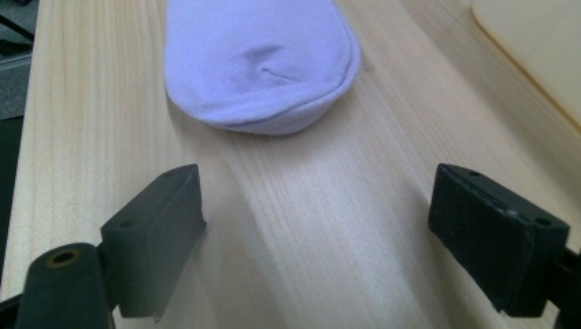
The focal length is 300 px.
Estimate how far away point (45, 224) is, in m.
0.10
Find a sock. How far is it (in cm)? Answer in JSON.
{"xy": [263, 56], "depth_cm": 11.8}
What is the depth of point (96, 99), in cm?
13.0
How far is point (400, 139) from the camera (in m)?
0.12
